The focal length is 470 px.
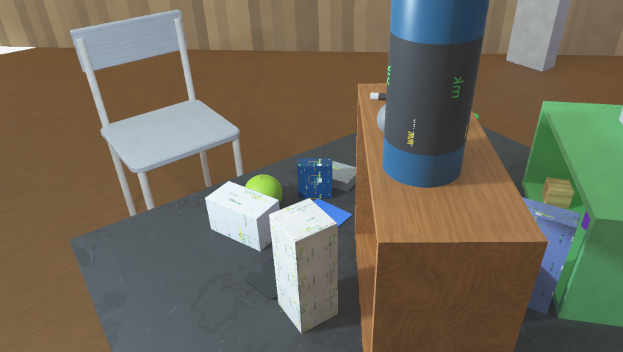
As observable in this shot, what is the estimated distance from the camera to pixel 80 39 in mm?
1715

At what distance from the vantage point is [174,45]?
6.387 feet

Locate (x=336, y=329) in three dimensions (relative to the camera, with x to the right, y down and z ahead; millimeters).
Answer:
(38, 238, 732)

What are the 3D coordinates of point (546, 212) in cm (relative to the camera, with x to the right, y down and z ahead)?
(33.4, 5.2, 67.4)

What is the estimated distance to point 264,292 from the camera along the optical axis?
79.1 centimetres

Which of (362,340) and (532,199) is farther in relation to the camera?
(532,199)

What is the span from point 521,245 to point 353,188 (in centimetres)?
62.3

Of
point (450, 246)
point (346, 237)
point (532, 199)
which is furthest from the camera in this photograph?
point (532, 199)

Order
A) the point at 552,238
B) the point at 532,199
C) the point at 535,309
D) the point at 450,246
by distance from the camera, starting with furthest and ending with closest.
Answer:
the point at 532,199, the point at 535,309, the point at 552,238, the point at 450,246

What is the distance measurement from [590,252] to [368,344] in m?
0.337

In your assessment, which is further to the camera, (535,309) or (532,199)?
(532,199)

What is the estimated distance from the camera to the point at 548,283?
71.2 cm

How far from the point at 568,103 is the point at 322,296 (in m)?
0.611

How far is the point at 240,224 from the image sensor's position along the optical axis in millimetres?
877

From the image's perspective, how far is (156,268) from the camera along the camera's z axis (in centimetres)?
85.9

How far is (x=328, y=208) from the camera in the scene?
98.3cm

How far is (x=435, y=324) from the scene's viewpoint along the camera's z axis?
49.4cm

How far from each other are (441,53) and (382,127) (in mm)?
172

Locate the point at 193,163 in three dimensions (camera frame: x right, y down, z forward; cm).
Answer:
(-63.3, -6.9, 254.3)

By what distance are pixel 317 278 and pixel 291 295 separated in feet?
0.182

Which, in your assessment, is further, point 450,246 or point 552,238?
point 552,238

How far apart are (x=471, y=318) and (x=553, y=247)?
0.880ft

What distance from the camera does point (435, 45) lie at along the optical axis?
1.381 feet
